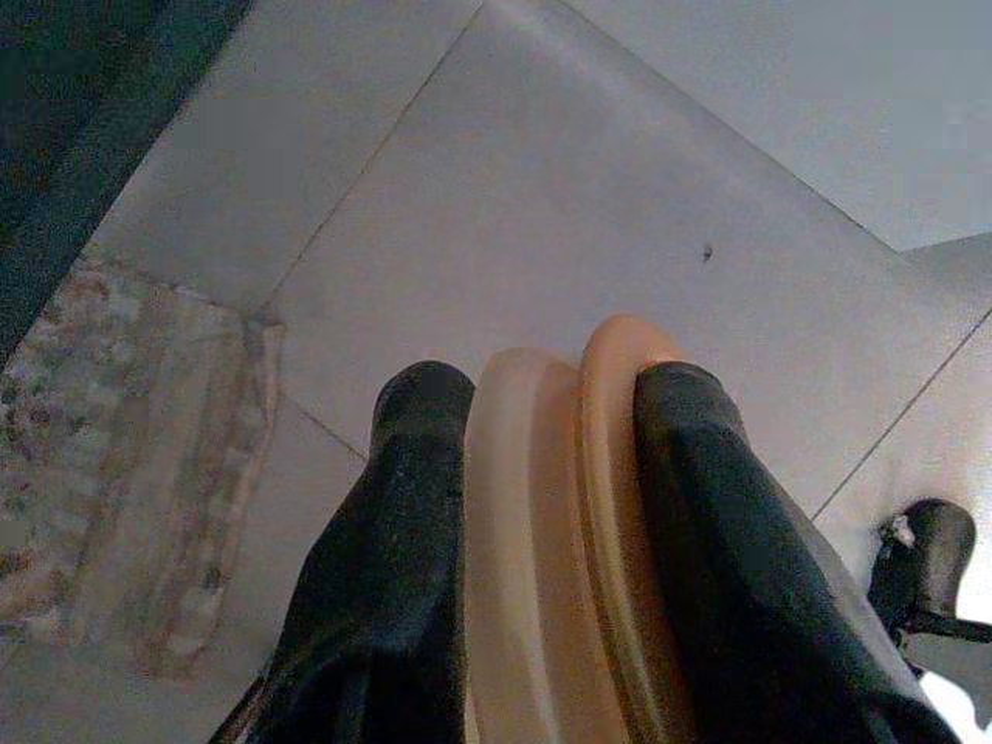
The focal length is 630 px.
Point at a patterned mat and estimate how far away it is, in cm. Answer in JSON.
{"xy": [134, 448], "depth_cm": 62.4}
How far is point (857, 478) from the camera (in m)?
0.599
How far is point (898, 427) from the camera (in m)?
0.598
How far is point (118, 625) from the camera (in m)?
0.635
